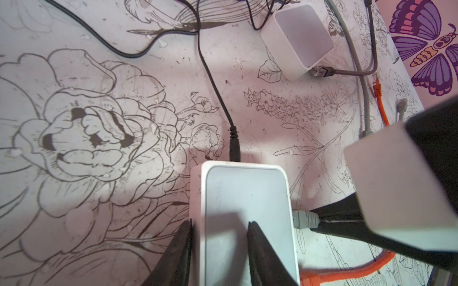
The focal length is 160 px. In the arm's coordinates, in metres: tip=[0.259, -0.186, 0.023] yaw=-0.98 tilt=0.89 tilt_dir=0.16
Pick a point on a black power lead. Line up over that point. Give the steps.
Black power lead: pixel (234, 145)
Spot straight below the gripper: (218, 232)
Gap right in the picture ≈ 0.017 m
Gap up in the picture ≈ 0.054 m
Picture right, in the arm's axes = (cos(yaw), sin(yaw)) = (cos(-0.98), sin(-0.98)) = (0.557, -0.830)
Picture up, in the arm's axes = (-sin(yaw), cos(yaw)) = (0.830, 0.557)
Move = gap right × picture right + gap up × picture up = 0.017 × (0.557, -0.830) + 0.054 × (0.830, 0.557) = (0.054, 0.016) m
Goal = tip + move = (0.259, -0.186) + (0.054, 0.016) = (0.313, -0.170) m
Distance to move = √(0.054² + 0.016²) = 0.056 m
Lined up before the move (within 0.02 m)? 0.056 ≥ 0.02, so no
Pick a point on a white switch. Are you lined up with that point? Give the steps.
White switch: pixel (247, 196)
Spot straight below the gripper: (218, 232)
Gap right in the picture ≈ 0.015 m
Gap up in the picture ≈ 0.019 m
Picture right, in the arm's axes = (cos(yaw), sin(yaw)) = (cos(-0.98), sin(-0.98)) = (0.557, -0.830)
Picture up, in the arm's axes = (-sin(yaw), cos(yaw)) = (0.830, 0.557)
Move = gap right × picture right + gap up × picture up = 0.015 × (0.557, -0.830) + 0.019 × (0.830, 0.557) = (0.024, -0.002) m
Goal = tip + move = (0.259, -0.186) + (0.024, -0.002) = (0.283, -0.188) m
Distance to move = √(0.024² + (-0.002)²) = 0.024 m
Lined up (within 0.02 m)? 0.024 ≥ 0.02, so no
